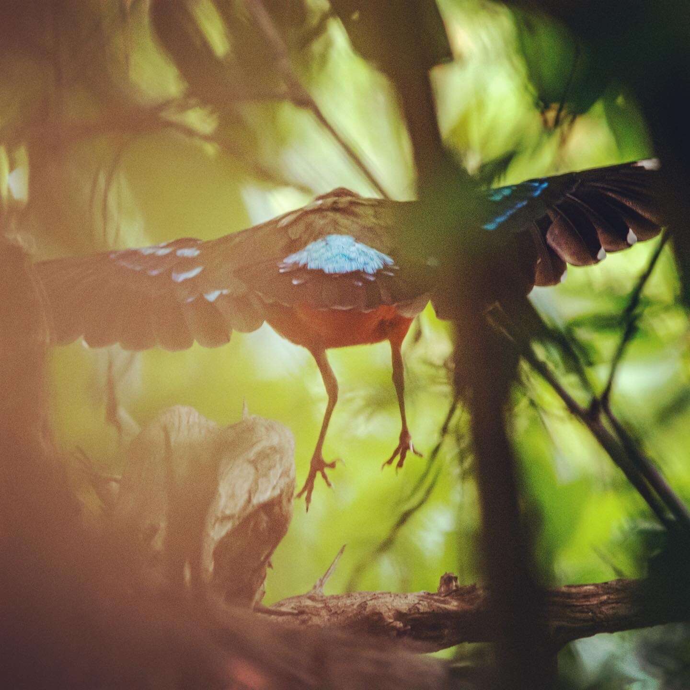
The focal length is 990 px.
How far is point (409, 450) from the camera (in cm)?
43.7
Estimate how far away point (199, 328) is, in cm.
44.8
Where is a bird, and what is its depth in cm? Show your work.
Location: (340, 274)
Edges: (50, 327), (659, 216)
Apparent size = √((659 - 50)² + (327 - 216)²) = 619 px
Actual size ≈ 28.0 cm
Depth = focal length × actual size / apparent size = 990 × 28.0 / 619 = 44.8 cm
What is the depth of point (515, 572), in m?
0.42
